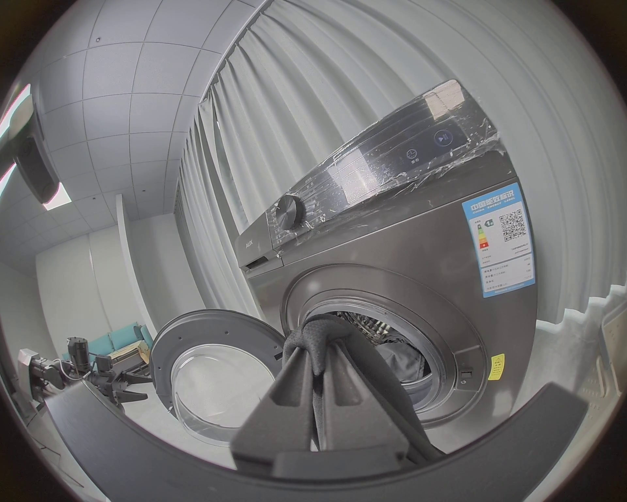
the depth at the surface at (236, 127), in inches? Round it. 44 in
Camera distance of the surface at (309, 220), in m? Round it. 0.26 m
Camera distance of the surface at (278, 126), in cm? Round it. 88 cm
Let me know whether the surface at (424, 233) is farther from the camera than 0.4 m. no
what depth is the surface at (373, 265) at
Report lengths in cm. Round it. 22 cm
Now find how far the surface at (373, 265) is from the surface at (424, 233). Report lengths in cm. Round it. 8 cm
